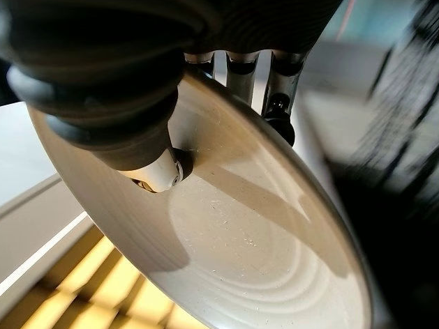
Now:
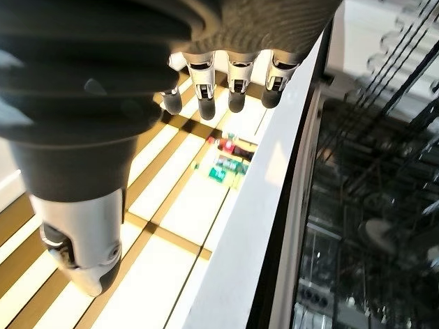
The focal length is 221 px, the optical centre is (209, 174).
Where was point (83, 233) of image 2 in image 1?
moved
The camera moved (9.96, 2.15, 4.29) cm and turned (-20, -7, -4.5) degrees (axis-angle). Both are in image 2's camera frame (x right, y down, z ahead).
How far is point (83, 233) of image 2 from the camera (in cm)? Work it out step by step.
In image 1: it moved, so can't triangulate
Estimated depth ≈ 6.8 cm
